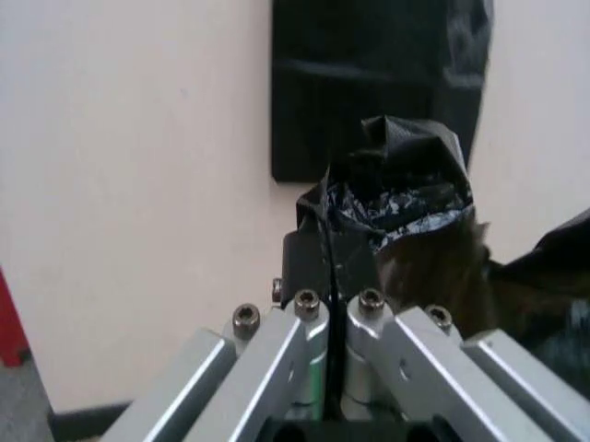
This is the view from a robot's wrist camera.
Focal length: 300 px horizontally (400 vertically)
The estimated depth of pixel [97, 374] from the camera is twenty-one inches.
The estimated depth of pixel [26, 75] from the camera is fourteen inches.
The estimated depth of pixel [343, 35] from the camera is fourteen inches.
